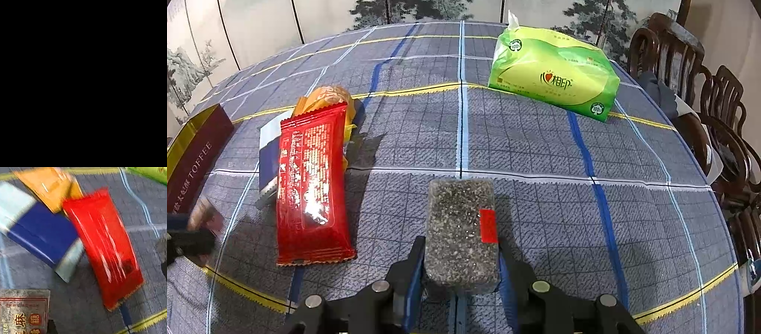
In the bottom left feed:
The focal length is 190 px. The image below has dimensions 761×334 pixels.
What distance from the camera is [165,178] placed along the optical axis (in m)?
0.327

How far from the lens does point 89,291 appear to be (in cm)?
18.4

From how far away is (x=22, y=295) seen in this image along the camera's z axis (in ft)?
0.335

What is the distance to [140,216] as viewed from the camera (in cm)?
26.6

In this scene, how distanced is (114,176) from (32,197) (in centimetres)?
15.6

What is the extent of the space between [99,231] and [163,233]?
0.136 meters

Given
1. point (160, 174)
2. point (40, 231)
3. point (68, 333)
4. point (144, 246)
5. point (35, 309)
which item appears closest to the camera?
point (35, 309)

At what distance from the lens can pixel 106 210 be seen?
19.2cm

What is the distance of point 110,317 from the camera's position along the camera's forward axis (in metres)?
0.180

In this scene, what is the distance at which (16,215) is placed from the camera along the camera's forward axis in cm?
17.9

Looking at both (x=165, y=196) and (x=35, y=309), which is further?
(x=165, y=196)

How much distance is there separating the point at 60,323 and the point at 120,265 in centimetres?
8.0

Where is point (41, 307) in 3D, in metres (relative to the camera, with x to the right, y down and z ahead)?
(-0.023, 0.032, 0.103)

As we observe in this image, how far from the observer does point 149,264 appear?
0.230 meters

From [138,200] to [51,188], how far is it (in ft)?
0.483

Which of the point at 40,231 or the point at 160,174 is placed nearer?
the point at 40,231

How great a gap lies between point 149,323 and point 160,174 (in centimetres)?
25.7

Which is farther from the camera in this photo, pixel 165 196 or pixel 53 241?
pixel 165 196

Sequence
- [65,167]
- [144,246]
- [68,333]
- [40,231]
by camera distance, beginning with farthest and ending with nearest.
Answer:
[65,167] → [144,246] → [40,231] → [68,333]

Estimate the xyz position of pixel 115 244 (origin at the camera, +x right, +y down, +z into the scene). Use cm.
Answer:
(3.2, -0.7, 19.1)

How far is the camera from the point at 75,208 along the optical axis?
17.6 cm

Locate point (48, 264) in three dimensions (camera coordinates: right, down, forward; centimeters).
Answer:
(-3.2, 1.2, 17.5)

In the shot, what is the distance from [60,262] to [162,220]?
19.3 cm
